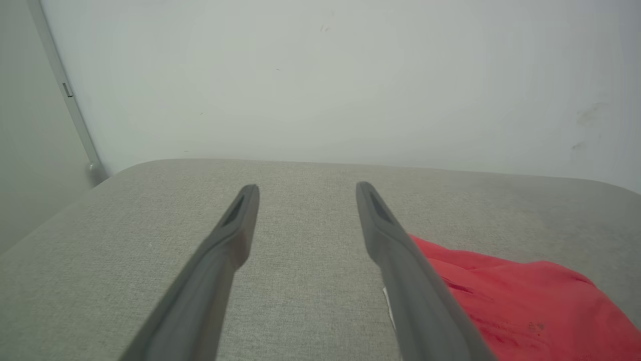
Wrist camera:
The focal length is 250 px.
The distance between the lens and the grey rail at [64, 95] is 0.606 m.
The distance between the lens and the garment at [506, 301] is 0.199 m.
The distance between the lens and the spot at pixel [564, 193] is 0.431 m.
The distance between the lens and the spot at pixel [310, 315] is 0.220 m.
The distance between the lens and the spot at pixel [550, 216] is 0.360 m.
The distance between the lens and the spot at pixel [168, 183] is 0.412 m.
